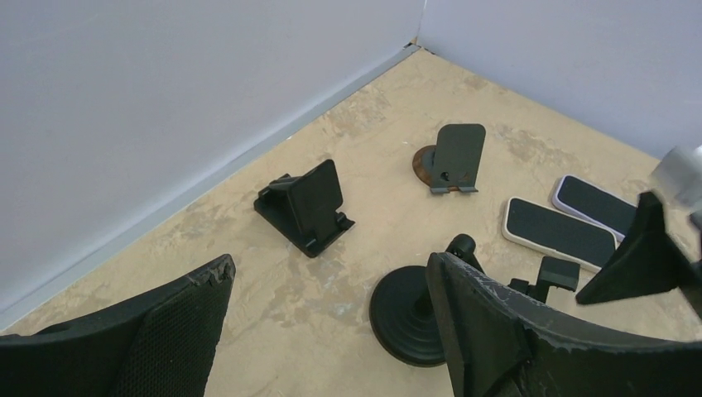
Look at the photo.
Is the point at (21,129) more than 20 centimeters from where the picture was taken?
yes
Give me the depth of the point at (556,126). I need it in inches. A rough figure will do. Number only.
26
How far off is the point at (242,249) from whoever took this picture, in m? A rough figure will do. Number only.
0.43
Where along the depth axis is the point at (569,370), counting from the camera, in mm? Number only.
63
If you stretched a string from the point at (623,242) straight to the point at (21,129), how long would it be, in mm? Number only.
524
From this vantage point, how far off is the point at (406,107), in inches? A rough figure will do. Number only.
25
